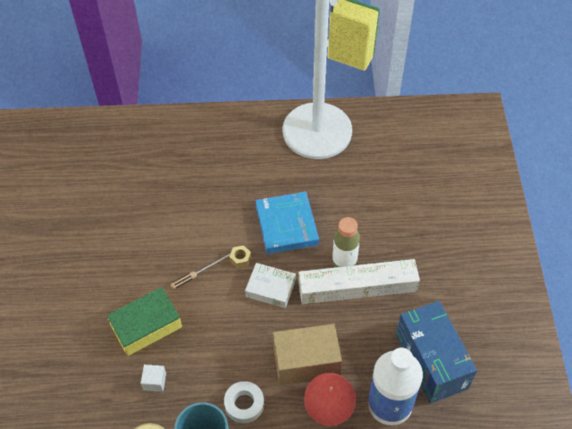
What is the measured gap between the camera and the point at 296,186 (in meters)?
1.567

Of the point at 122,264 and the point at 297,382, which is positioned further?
the point at 122,264

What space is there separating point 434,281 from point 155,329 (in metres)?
0.477

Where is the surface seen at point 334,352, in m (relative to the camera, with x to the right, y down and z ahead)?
(0.075, 0.213, 1.316)

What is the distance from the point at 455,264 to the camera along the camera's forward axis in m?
1.473

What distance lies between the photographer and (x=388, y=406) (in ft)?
4.115

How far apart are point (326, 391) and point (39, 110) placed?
0.821m

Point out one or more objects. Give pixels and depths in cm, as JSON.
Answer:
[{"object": "box", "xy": [358, 281], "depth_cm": 141.0}]

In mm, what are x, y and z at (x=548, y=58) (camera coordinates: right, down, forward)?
(906, -539, 2941)

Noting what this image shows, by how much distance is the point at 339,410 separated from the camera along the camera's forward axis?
1.266 meters

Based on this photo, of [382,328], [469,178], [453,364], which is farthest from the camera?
[469,178]

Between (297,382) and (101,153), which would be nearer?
(297,382)

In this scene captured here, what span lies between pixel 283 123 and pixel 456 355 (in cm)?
57.7

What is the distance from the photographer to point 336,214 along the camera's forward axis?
5.027 ft

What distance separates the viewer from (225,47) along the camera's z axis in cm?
297.8

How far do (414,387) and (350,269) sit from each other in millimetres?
269

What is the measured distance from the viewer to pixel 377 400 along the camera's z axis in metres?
1.265

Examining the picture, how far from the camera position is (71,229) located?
1518 millimetres
